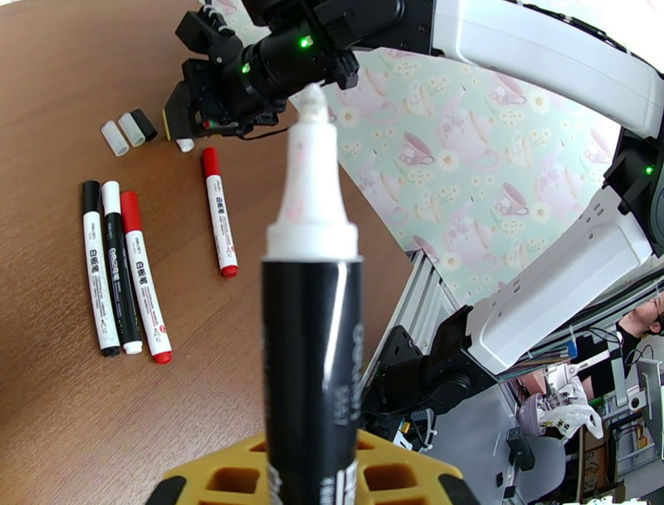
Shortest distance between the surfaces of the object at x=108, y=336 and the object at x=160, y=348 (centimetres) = 2.2
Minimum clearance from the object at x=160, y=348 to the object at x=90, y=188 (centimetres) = 2.2
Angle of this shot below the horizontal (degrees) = 36
